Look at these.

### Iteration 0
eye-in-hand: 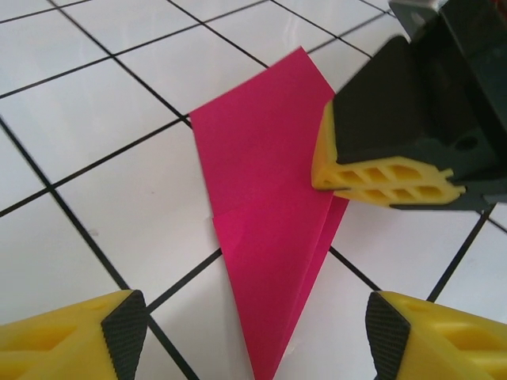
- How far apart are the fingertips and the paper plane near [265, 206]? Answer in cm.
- 9.7 cm, roughly.

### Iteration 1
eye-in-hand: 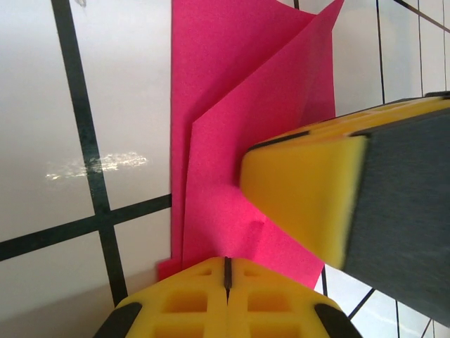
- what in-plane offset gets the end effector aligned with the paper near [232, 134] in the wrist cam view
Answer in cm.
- Translate 0.1 cm right and 4.0 cm up.

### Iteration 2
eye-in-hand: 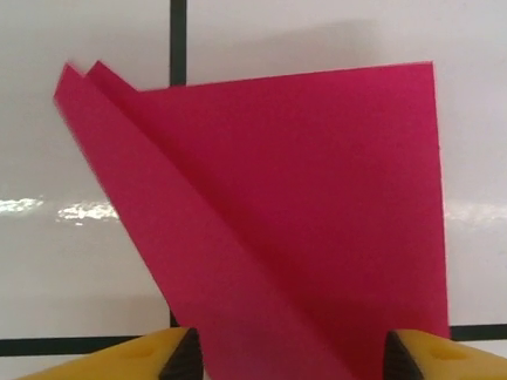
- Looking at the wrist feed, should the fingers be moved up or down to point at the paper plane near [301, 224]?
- Nudge it up.
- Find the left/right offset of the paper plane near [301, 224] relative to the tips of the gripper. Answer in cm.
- 0.2 cm right or so.
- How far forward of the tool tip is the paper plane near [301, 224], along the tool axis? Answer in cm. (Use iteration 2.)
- That'd be 1.8 cm.
